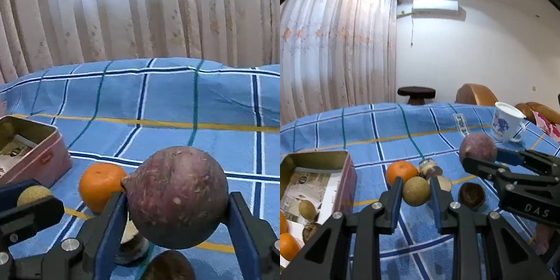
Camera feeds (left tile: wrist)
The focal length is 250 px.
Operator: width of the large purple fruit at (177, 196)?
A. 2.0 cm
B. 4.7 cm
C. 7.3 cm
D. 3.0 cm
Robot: B
